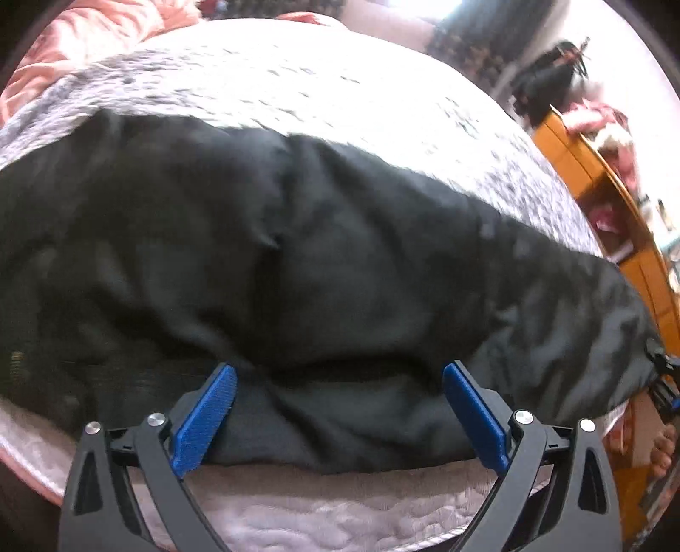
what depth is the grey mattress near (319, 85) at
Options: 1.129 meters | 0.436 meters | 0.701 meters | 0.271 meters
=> 0.271 meters
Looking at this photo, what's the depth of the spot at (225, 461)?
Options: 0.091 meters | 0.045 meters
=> 0.091 meters
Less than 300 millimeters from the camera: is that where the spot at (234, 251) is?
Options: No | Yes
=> Yes
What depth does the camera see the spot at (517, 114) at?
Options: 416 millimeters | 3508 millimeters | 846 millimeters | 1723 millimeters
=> 1723 millimeters
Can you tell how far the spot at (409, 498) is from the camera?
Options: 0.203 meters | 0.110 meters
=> 0.110 meters
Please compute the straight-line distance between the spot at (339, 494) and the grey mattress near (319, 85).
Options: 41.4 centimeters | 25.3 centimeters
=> 41.4 centimeters
